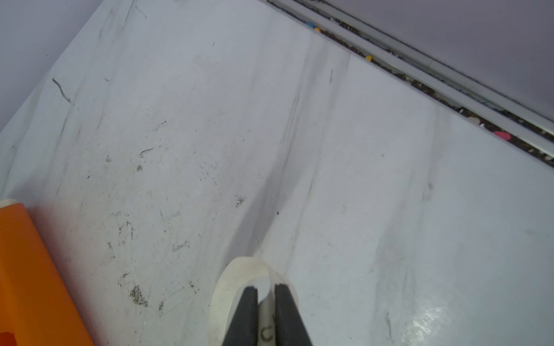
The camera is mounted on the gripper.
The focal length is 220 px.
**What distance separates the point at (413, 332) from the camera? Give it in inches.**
~7.5 in

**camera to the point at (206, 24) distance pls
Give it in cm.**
~29.6 cm

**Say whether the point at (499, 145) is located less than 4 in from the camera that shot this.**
no

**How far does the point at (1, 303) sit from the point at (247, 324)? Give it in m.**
~0.317 m

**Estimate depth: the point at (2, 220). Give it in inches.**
~9.4 in

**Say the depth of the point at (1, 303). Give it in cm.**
~20.9 cm

